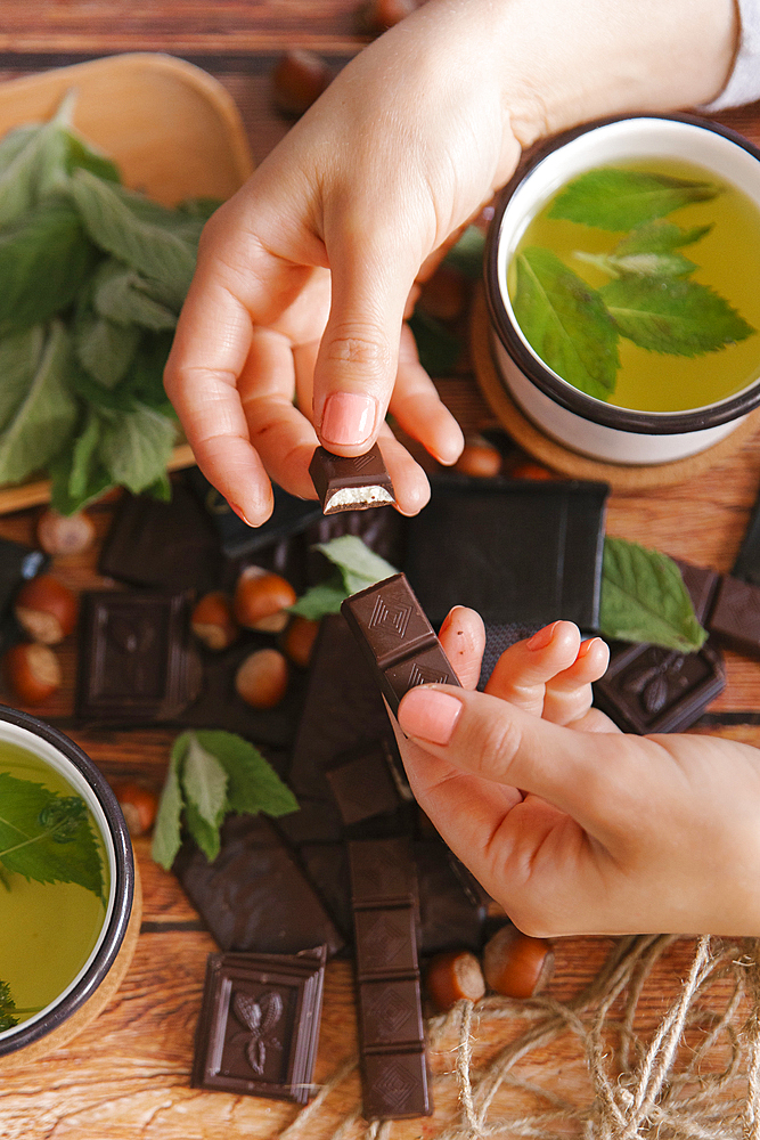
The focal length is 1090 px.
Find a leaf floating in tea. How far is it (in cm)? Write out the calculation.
Pixel: (626, 198)
Endpoints: (553, 205), (719, 189)
Apparent size = √((719 - 553)² + (205 - 189)²) = 167 px
True size ≈ 4.6 cm
Depth = focal length · true size / apparent size = 1090 · 4.6 / 167 = 30.0 cm
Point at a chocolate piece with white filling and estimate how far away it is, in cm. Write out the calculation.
Pixel: (351, 480)
Endpoints: (309, 473), (392, 486)
Apparent size = √((392 - 309)² + (486 - 473)²) = 84 px
True size ≈ 1.9 cm
Depth = focal length · true size / apparent size = 1090 · 1.9 / 84 = 24.7 cm
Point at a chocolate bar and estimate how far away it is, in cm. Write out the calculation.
Pixel: (387, 980)
Endpoints: (378, 841), (397, 1117)
Apparent size = √((397 - 378)² + (1117 - 841)²) = 277 px
True size ≈ 7.5 cm
Depth = focal length · true size / apparent size = 1090 · 7.5 / 277 = 29.5 cm
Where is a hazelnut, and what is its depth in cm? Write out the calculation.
Pixel: (46, 609)
Endpoints: (33, 578), (59, 641)
Apparent size = √((59 - 33)² + (641 - 578)²) = 68 px
True size ≈ 2.0 cm
Depth = focal length · true size / apparent size = 1090 · 2.0 / 68 = 32.1 cm
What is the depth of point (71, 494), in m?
0.311
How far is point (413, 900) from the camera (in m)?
0.302
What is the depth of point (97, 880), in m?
0.271
